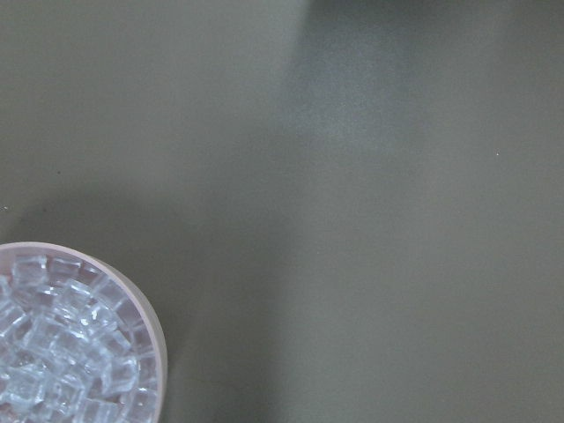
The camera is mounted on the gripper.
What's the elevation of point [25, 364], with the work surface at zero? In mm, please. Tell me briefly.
Its height is 62mm.
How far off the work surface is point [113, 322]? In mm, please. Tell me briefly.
It's 61mm up.
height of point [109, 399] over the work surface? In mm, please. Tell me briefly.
Its height is 59mm.
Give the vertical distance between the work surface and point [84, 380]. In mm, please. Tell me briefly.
It's 61mm up.
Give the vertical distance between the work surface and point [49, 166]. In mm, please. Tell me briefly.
It's 0mm up.
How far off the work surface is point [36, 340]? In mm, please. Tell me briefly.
It's 60mm up.
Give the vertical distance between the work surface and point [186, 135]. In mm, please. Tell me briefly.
Its height is 0mm.
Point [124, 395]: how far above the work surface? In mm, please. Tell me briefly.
Its height is 59mm.
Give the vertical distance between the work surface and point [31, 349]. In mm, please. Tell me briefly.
It's 61mm up.
